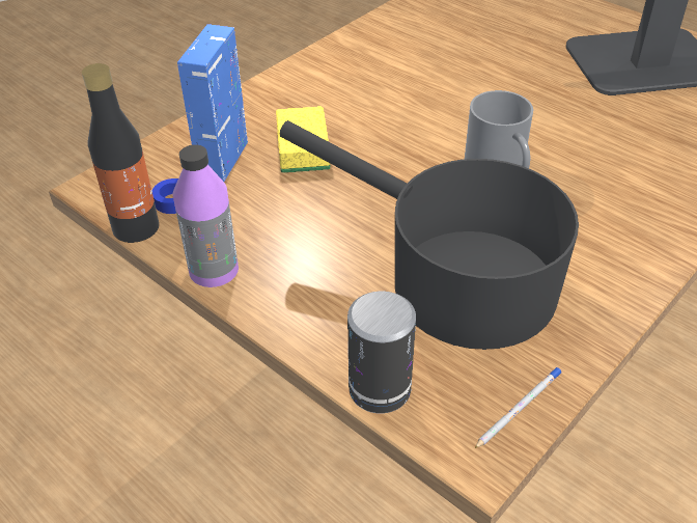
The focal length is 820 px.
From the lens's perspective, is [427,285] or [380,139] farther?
[380,139]

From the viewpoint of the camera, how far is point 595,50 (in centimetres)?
134.9

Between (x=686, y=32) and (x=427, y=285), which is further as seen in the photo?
(x=686, y=32)

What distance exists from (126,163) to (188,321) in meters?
1.03

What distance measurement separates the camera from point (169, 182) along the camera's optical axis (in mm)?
1100

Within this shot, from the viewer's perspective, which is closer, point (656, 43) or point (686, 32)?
point (656, 43)

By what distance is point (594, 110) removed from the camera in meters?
1.24

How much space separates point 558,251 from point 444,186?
155 millimetres

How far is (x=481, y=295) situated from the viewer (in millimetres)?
848

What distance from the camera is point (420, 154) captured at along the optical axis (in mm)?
1169

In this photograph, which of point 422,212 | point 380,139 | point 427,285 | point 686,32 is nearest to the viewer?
point 427,285

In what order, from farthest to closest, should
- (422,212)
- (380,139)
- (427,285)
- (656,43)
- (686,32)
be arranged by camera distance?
(686,32), (656,43), (380,139), (422,212), (427,285)

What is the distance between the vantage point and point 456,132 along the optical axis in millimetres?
1206

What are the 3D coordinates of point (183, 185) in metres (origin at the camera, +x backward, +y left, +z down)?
(-0.896, 0.181, -0.083)

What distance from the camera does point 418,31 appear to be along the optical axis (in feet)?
4.66

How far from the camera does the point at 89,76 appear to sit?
2.935 feet

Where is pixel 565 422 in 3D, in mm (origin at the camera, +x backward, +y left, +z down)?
(-841, -223, 165)

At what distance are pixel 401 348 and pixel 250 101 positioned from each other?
2.047 feet

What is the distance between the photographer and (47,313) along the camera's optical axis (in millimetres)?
1969

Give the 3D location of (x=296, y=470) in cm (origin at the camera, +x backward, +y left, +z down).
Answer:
(-165.6, 10.6, 42.2)

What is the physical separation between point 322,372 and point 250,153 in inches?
16.18

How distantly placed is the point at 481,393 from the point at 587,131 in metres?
0.52
